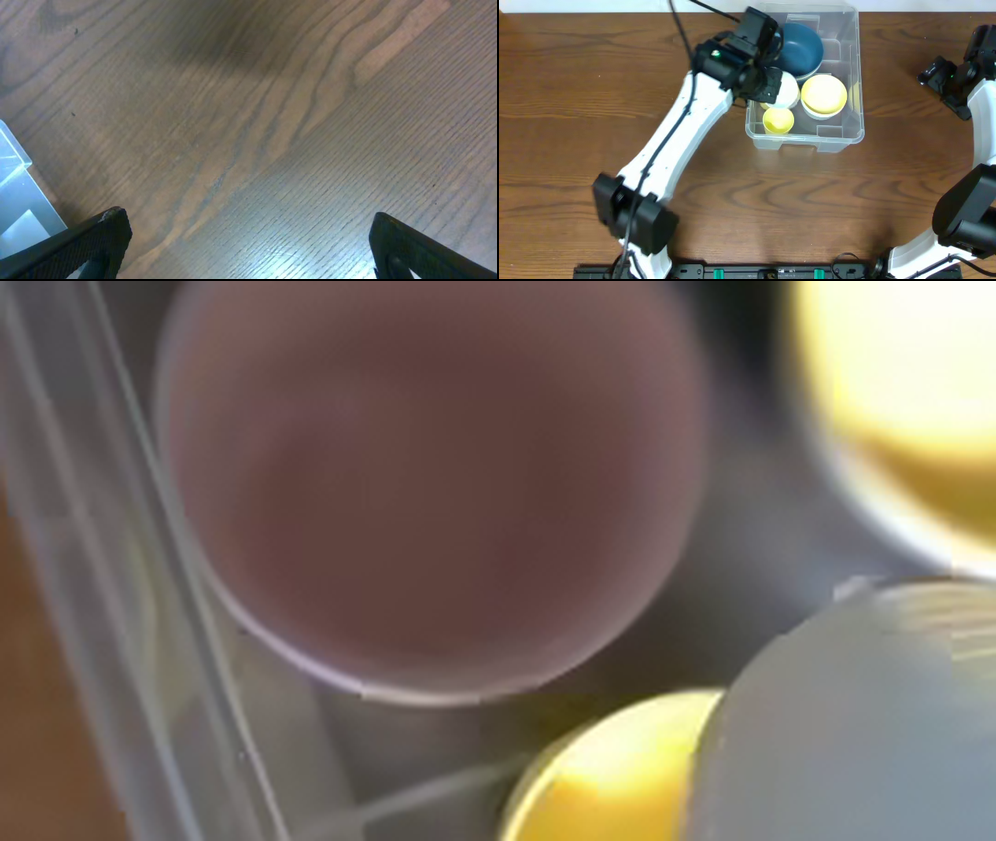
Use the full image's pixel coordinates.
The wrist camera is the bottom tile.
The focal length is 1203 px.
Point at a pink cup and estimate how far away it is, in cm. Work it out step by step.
Position in the image: (422, 416)
Edge pixels: (195, 537), (676, 296)
Span in pixels = √((676 − 195)² + (537 − 296)²) = 538 px
True span ≈ 7.7 cm
Distance = focal length × true span / span in pixels = 1203 × 7.7 / 538 = 17.2 cm
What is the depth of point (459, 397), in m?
0.177
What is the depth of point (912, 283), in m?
0.315
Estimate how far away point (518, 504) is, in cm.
17.9
